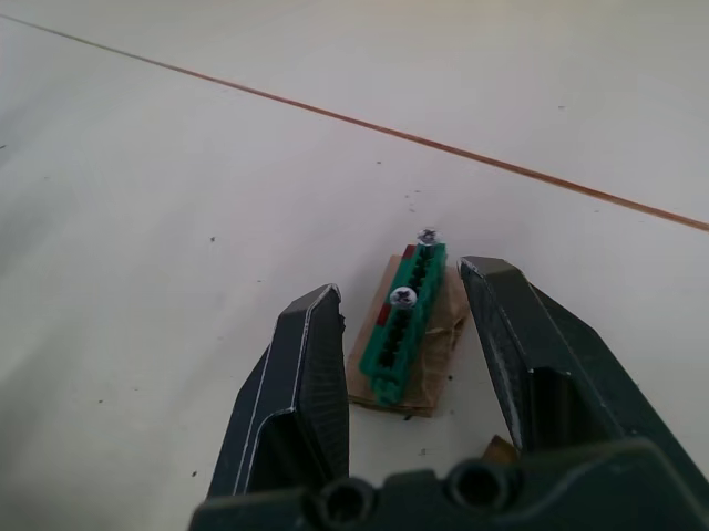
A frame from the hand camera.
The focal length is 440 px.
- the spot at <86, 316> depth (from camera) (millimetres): 143
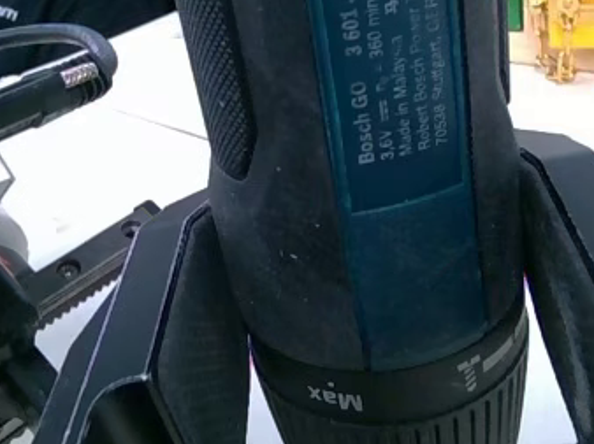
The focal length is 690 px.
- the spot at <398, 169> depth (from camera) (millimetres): 68
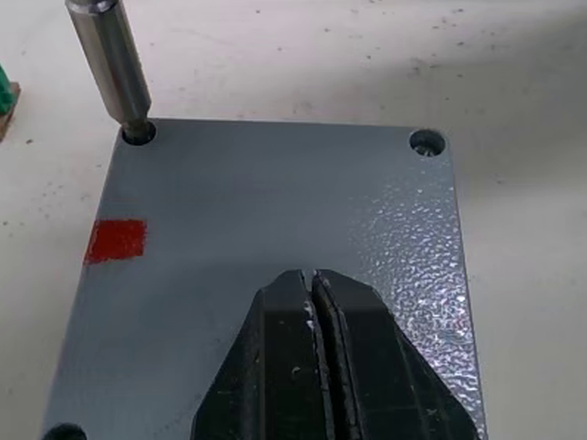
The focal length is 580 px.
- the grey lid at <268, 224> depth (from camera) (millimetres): 111
